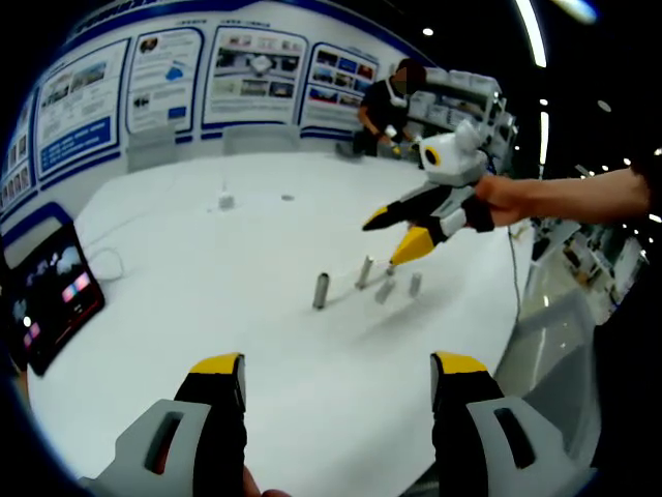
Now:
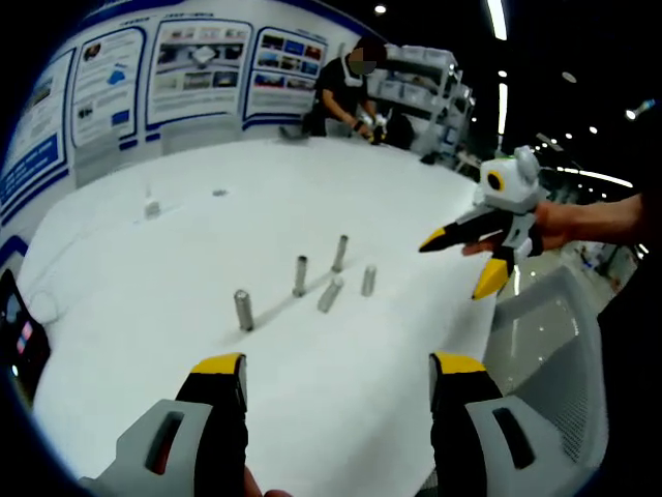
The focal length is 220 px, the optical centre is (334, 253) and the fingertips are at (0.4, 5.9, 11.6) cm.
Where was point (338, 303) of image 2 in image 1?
[390, 300]
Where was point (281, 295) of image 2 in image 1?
[346, 286]
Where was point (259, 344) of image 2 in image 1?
[316, 327]
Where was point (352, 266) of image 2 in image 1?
[402, 272]
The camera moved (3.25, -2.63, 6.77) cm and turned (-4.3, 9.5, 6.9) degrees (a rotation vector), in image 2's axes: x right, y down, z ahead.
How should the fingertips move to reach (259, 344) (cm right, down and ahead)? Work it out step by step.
Same point in image 1: (316, 327)
Lens distortion: too large to triangulate
Estimated depth: about 20.7 cm
Right of the camera: about -7.9 cm
Down from the camera: about 9.5 cm
From the fingertips = (right, down, depth) - fingertips = (-7.9, 9.5, 20.7) - (0.4, 5.9, 11.6) = (-8.3, 3.6, 9.1) cm
Is that point where the fingertips would close? no
